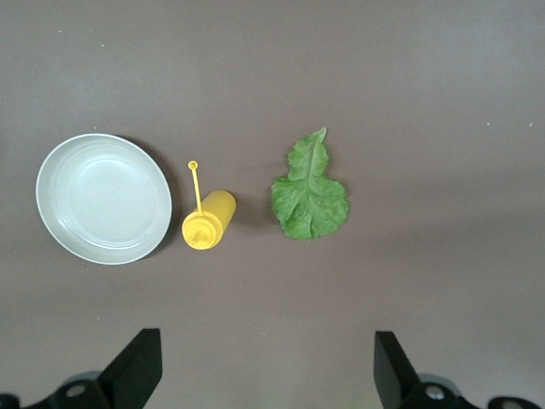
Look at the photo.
Input: Would moving the yellow bottle near (203, 226) a bit to the left, as the camera sees it, bring it sideways closer to the leaf?
Output: no
Input: Which one, the yellow bottle near (203, 226) or the leaf, is not the rightmost of the two?
Output: the yellow bottle
